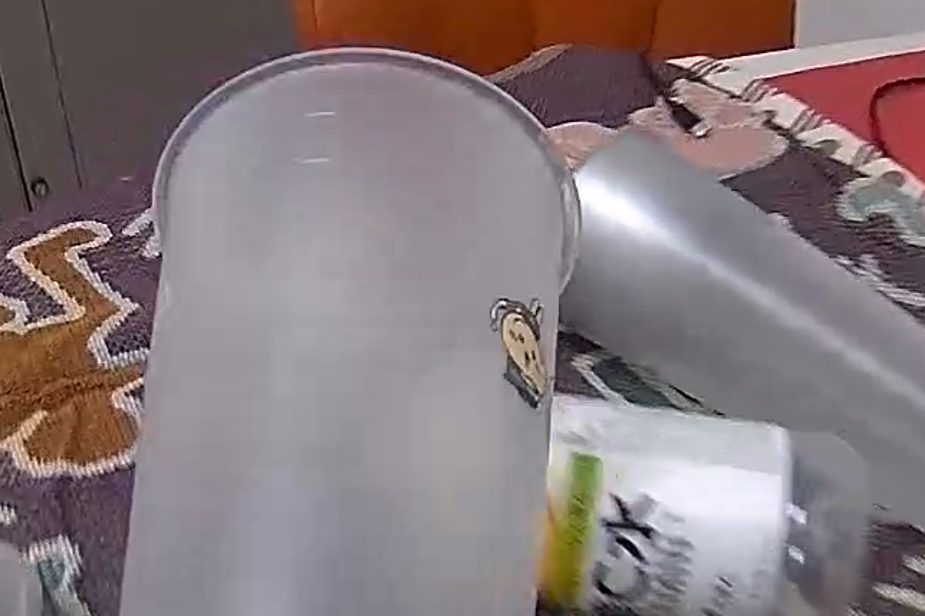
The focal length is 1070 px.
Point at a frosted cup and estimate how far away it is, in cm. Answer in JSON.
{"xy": [368, 224], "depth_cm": 15.5}
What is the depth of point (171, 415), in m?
0.152
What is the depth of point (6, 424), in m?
0.395
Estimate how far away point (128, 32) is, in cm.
168.1
